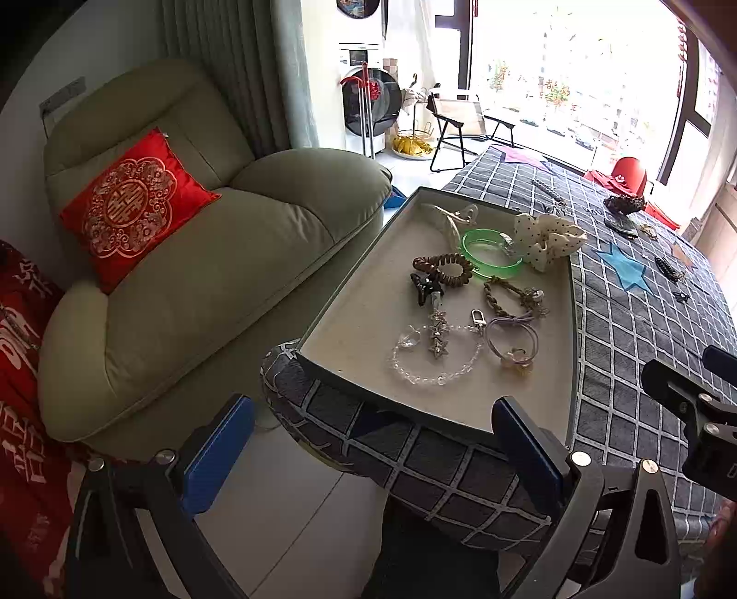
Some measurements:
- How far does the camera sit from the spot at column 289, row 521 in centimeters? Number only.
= 56.3
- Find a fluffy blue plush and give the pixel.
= Not in the image
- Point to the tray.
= column 359, row 323
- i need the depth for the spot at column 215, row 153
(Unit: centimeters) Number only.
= 72.3
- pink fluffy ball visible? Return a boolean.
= False
